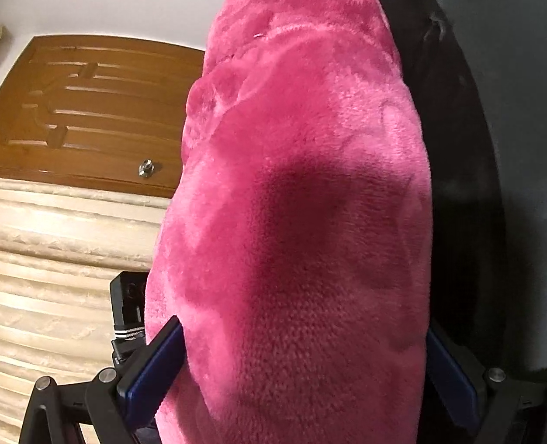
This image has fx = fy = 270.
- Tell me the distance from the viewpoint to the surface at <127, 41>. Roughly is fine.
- Its depth is about 110 cm.
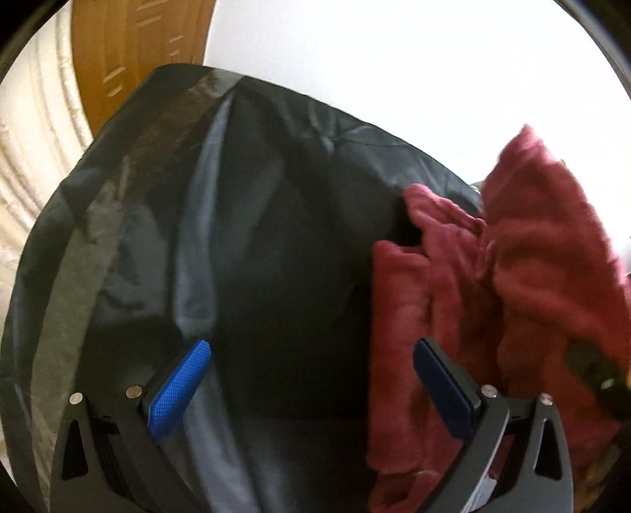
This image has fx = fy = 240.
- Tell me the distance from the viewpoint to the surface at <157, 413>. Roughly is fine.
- Its depth is about 6 cm.
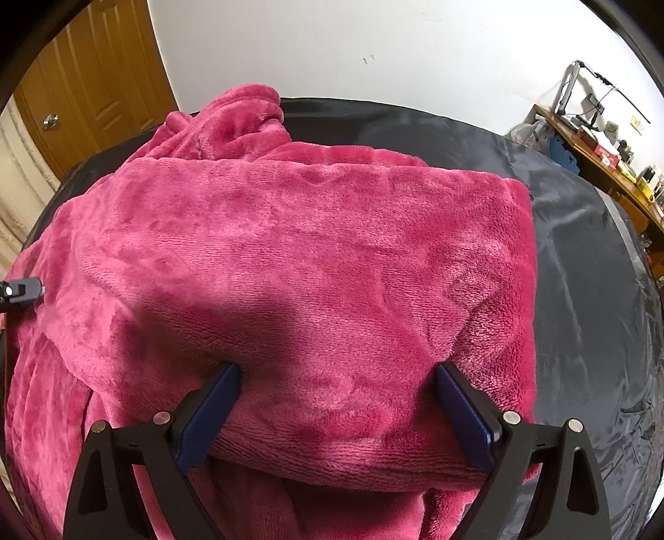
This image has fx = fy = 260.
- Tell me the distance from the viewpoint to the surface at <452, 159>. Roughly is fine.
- Its depth is about 23 cm.
